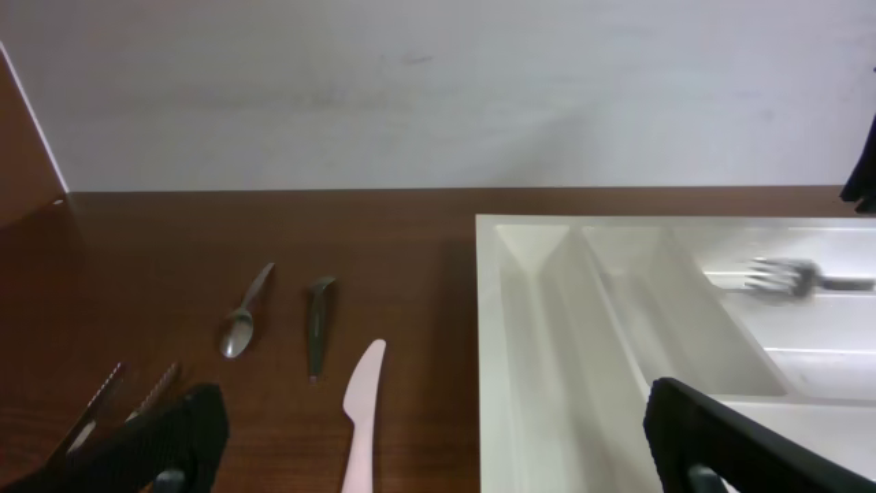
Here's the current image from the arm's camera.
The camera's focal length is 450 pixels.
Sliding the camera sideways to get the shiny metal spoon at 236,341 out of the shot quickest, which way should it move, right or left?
Right.
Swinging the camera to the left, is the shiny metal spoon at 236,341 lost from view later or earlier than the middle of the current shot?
Later.
